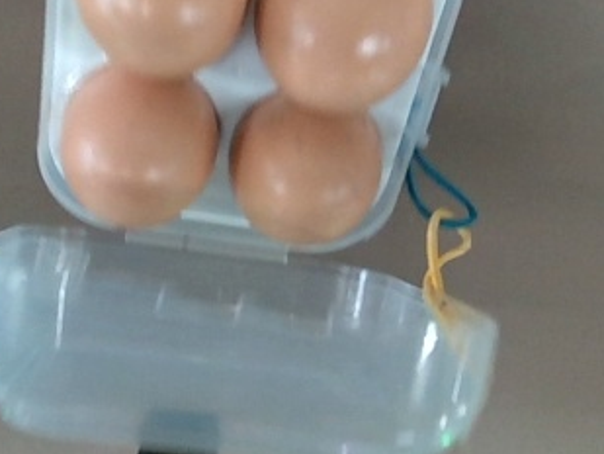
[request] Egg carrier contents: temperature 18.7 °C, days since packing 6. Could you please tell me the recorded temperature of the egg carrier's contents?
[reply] 18.7 °C
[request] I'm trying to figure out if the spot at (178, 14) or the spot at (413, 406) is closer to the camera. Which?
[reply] The spot at (178, 14)
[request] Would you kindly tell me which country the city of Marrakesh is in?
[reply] Marrakesh is in Morocco.
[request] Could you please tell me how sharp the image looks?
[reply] The image is rather soft and slightly blurry.
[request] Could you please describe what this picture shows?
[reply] An open plastic egg carrier holding brown eggs lies on a brownish surface, with its see-through lid folded open and blue and yellow bands looped at its side.
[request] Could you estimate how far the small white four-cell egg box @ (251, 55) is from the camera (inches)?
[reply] 7.7 in
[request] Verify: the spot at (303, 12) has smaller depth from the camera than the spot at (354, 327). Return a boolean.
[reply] True
